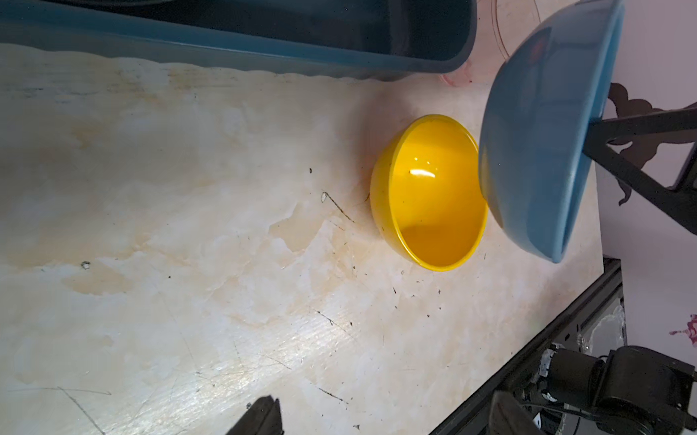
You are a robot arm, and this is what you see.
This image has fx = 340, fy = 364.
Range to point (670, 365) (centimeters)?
32.4 cm

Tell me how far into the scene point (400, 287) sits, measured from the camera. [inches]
11.9 in

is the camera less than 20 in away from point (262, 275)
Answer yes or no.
yes

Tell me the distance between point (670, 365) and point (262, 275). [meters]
0.428 m

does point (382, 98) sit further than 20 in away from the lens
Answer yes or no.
no

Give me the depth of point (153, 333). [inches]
7.9 in

